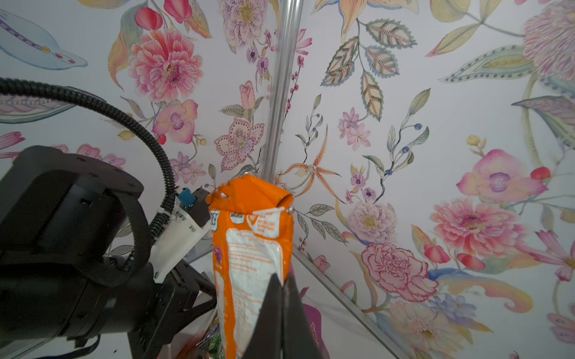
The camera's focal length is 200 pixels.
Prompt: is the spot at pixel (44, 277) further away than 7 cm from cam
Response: yes

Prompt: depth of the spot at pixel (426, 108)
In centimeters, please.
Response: 37.6 cm

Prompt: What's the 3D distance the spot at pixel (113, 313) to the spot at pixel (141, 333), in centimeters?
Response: 3.7 cm

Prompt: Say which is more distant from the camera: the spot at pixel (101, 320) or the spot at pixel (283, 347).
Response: the spot at pixel (101, 320)

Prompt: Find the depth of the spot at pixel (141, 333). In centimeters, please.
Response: 18.0 cm

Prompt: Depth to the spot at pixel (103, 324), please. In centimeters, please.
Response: 15.7 cm

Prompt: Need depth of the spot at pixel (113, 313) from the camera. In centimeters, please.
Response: 16.0 cm

